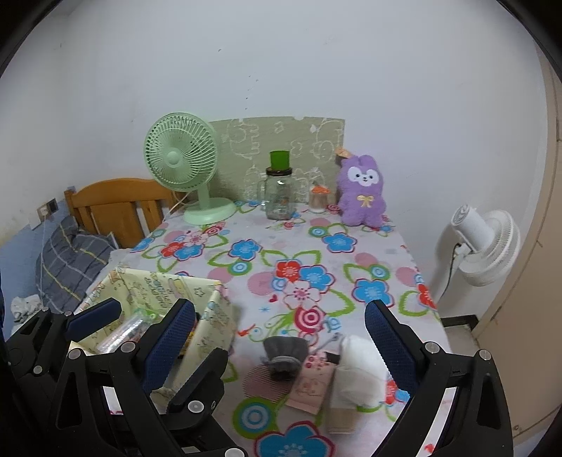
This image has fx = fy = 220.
(1) Where along the depth axis is the worktop at (379, 243), counting from the camera? [m] No need to be exact. Answer in a sentence.
Solution: In camera coordinates, the worktop at (379, 243) has a depth of 0.50 m.
(2) Looking at this photo, would you say the small jar at (318, 200) is nearer to the camera than the green fan at (183, 165)? Return a boolean.
Solution: False
(3) How much distance separates the camera from the white cloth roll at (358, 369)? [m] No need to be exact. Answer in a sentence.
Solution: The white cloth roll at (358, 369) is at a depth of 0.19 m.
